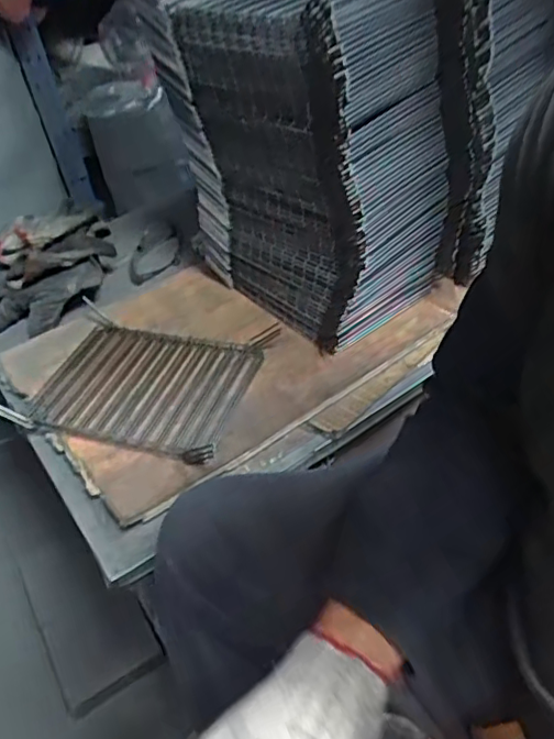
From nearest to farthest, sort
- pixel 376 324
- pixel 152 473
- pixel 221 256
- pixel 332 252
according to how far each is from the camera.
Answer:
pixel 152 473 < pixel 332 252 < pixel 376 324 < pixel 221 256

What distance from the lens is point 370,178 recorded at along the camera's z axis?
70.6cm

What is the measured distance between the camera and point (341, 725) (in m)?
0.352

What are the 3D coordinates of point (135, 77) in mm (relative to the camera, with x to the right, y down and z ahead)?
(-434, -898, 1949)

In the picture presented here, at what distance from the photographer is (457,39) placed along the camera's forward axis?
72.7cm

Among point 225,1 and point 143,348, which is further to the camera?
point 143,348

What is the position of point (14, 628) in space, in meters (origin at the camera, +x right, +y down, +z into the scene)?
(-0.497, 0.491, 1.222)

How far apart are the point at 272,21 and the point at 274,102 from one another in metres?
0.080

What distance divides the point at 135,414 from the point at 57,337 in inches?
8.48

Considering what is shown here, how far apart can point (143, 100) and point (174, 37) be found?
122.1 centimetres

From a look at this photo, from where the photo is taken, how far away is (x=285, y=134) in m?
0.709

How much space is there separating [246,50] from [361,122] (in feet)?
0.512

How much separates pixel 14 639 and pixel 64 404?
0.678m

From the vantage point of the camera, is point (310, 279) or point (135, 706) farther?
point (135, 706)

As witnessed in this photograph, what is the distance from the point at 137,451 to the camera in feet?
2.351

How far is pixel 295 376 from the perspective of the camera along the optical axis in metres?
0.803

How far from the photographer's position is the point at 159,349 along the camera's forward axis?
86.2 cm

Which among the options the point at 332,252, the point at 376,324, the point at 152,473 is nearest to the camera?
the point at 152,473

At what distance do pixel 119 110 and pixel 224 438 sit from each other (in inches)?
60.98

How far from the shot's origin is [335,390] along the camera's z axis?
0.771 metres

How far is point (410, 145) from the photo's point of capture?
74.7 cm

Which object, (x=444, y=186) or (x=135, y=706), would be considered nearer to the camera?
(x=444, y=186)

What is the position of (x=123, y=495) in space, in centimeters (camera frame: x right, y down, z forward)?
(-16.1, 13.2, 67.1)
